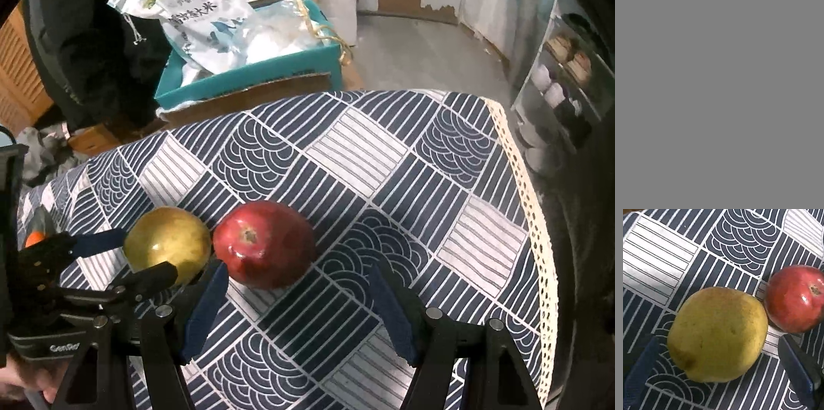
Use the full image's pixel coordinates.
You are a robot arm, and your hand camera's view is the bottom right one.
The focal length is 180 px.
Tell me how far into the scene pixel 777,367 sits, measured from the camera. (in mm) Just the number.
175

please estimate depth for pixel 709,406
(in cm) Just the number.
15.0

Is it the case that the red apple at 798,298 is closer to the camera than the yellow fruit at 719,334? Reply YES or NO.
NO

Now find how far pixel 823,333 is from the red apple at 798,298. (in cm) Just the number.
9.4

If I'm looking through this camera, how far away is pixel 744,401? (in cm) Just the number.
15.8

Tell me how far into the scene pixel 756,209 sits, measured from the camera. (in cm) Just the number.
18.8

